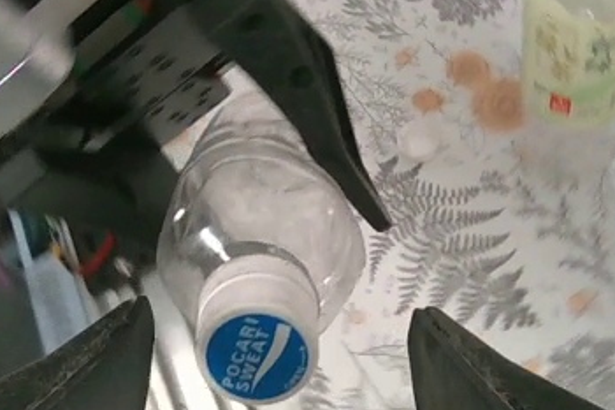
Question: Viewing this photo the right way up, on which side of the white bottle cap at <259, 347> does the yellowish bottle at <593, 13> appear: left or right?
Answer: right

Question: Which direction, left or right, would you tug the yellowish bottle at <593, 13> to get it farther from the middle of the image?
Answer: right

